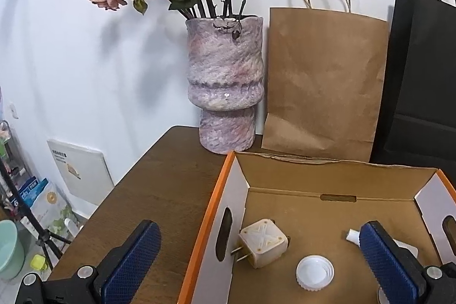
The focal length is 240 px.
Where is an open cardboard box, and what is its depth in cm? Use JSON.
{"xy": [206, 236], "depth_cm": 20.1}
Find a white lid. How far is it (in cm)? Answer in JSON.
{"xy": [315, 272], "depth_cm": 22.3}
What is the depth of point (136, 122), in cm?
57.1
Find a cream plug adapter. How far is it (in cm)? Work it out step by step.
Position in the image: (263, 243)
Edges: (243, 252), (283, 232)
Span in the image = √((283 − 243)² + (252 − 232)²) = 45 px
True span ≈ 4.8 cm
Depth = focal length × true span ÷ span in the image = 240 × 4.8 ÷ 45 = 25.6 cm
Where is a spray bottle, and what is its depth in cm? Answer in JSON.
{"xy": [352, 236], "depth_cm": 25.9}
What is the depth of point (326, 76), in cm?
36.0
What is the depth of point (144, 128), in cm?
57.6
